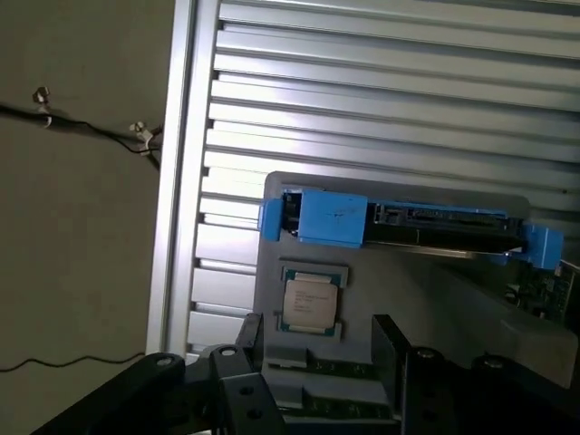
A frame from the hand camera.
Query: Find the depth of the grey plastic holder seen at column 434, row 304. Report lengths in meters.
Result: Approximately 0.288 meters.
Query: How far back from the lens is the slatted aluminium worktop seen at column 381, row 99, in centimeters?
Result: Approximately 28.4 centimeters.
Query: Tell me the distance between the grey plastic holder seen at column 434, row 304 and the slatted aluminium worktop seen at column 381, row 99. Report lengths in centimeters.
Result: Approximately 17.1 centimeters.
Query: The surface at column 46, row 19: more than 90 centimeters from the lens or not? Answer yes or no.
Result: Yes.
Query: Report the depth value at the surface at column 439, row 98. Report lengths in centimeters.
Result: Approximately 28.1 centimeters.
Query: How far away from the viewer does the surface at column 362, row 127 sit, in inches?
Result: Approximately 11.3 inches.
